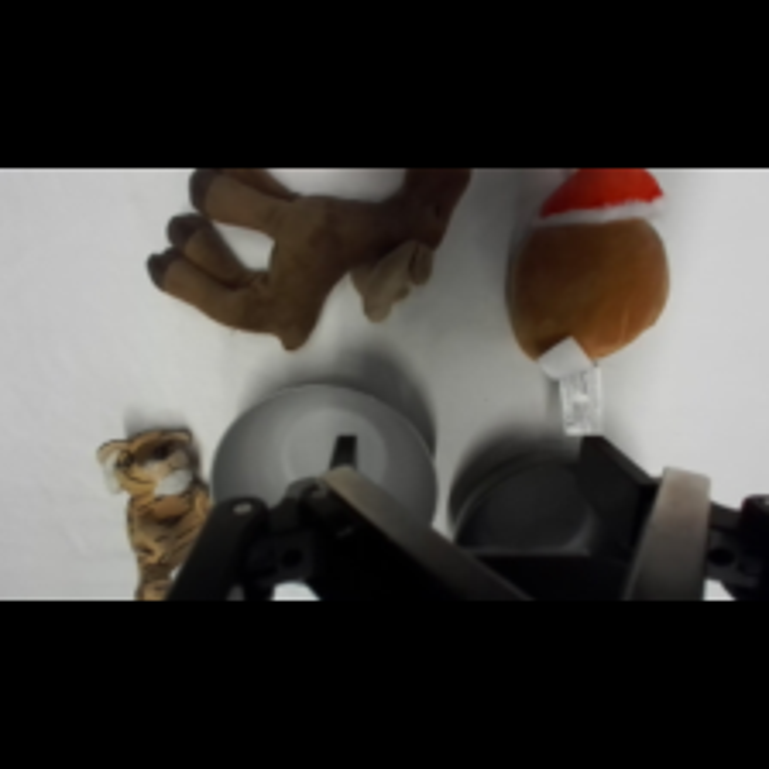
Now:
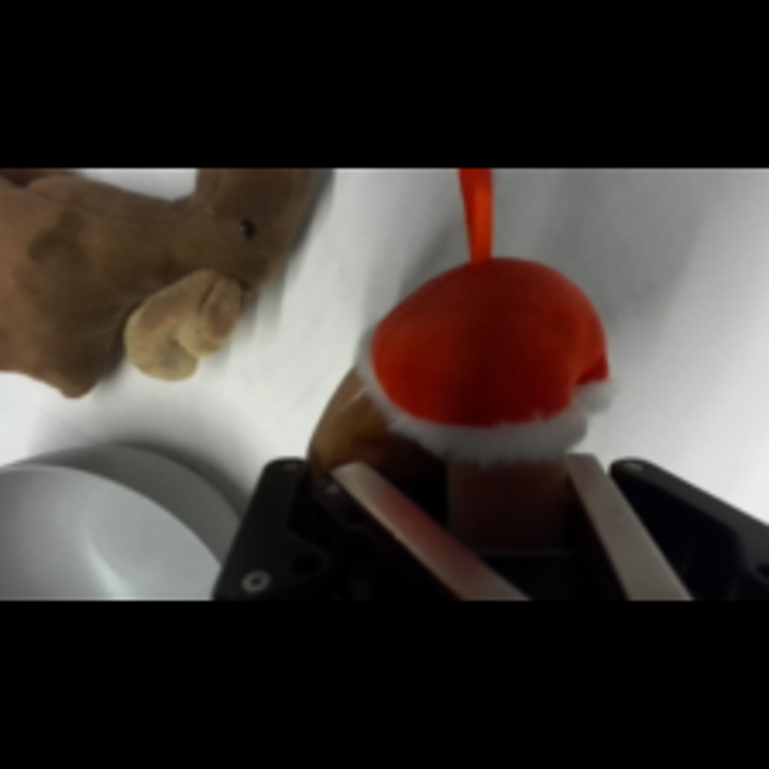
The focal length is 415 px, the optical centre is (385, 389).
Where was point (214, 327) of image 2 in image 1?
[421, 274]
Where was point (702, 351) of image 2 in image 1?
[706, 259]
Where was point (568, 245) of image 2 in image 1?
hidden
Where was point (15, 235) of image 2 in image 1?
[299, 232]
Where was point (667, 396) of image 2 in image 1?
[688, 292]
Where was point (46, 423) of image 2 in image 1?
[255, 379]
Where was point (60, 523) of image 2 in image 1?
[270, 451]
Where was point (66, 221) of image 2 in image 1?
[329, 219]
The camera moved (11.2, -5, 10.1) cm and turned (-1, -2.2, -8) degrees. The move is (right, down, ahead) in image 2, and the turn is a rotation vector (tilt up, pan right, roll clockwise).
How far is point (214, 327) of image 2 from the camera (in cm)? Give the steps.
In image 1: (421, 274)
Lens distortion: small
With the camera's turn undone = (421, 274) rotated by (1, 2.2, 8) degrees = (454, 273)
Shift in x = 454 - 214 = 240 px
Pixels from centre = 454 - 385 = 69 px
Depth = (focal length * move right - pixels from centre * move ahead) / shift = (415 * 11.2 - 69 * 10.1) / 240 = (4648 - 696.9) / 240 = 3951.1 / 240 = 16.5 cm
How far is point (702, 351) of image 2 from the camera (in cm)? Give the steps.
In image 1: (706, 259)
Lens distortion: small
With the camera's turn undone = (706, 259) rotated by (1, 2.2, 8) degrees = (750, 296)
Shift in y = 296 - 351 = -55 px
Pixels from centre = 296 - 389 = -93 px
Depth = (focal length * move down - pixels from centre * move ahead) / shift = (415 * (-5) - (-93) * 10.1) / (-55) = (-2075 - (-939.3)) / (-55) = -1135.7 / (-55) = 20.6 cm
